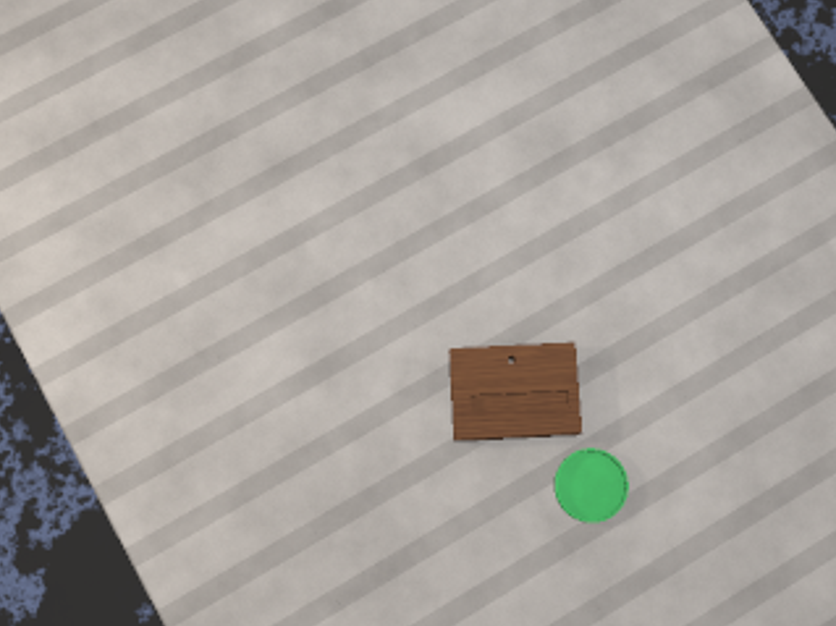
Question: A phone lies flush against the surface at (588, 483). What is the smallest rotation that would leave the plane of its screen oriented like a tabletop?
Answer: 0°.

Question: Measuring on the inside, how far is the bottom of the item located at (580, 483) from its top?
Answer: 0.3 inches.

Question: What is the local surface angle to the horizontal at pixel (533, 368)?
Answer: 0°.

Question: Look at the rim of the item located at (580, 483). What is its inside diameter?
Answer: 2.1 inches.

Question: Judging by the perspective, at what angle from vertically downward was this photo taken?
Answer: 12°.

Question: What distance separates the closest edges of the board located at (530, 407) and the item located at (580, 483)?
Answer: 0.5 inches.

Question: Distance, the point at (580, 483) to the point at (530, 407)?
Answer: 2.8 inches.

